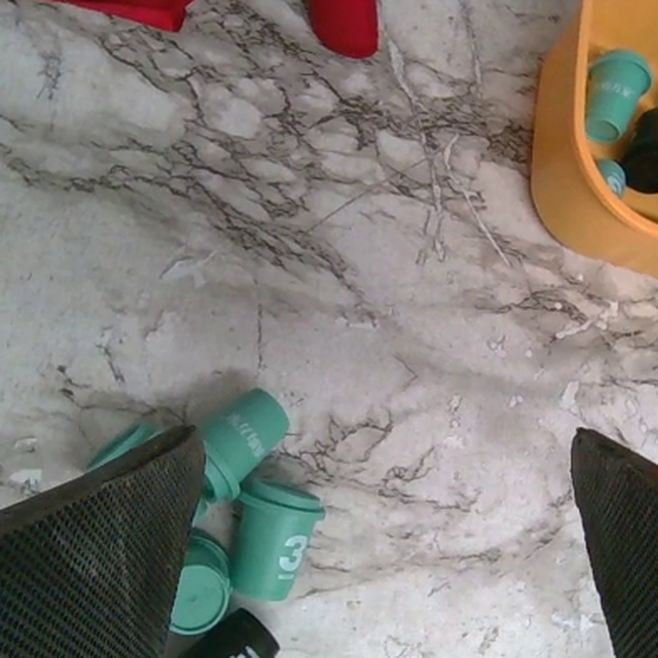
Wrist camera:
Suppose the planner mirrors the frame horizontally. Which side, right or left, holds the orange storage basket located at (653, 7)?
Left
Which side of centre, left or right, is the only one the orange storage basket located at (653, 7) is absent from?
Left
